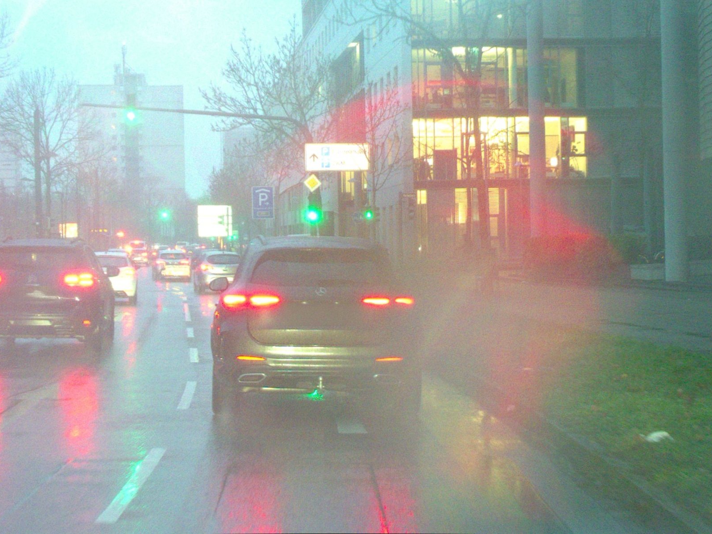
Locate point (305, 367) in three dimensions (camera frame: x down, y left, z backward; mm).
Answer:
(817, 414, -12469)

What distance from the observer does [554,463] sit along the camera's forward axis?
11030 millimetres

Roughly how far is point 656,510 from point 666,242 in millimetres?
44016

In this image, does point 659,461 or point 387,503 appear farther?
point 387,503

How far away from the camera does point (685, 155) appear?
41.7 metres

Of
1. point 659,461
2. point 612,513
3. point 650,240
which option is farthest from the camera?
point 650,240

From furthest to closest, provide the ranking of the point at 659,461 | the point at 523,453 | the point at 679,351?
the point at 679,351
the point at 523,453
the point at 659,461

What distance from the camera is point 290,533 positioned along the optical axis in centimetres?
1238

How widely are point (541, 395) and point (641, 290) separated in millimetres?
29190

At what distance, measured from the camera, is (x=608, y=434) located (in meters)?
11.5

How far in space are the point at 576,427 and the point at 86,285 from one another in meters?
10.5

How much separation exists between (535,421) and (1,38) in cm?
3863

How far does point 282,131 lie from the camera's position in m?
46.5

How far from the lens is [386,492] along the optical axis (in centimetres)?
1245

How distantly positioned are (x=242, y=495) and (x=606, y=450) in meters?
3.14

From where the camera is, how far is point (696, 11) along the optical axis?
41547 mm

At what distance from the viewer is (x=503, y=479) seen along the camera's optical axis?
12.3 meters

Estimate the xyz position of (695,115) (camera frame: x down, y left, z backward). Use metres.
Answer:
(-4.07, -9.22, -41.49)

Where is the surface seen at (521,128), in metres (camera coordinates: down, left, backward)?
(-4.16, -5.02, -46.21)

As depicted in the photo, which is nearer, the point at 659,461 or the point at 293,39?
the point at 659,461

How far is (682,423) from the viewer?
1149 cm

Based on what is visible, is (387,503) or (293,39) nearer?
(387,503)

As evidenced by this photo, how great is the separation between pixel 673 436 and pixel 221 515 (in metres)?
3.78
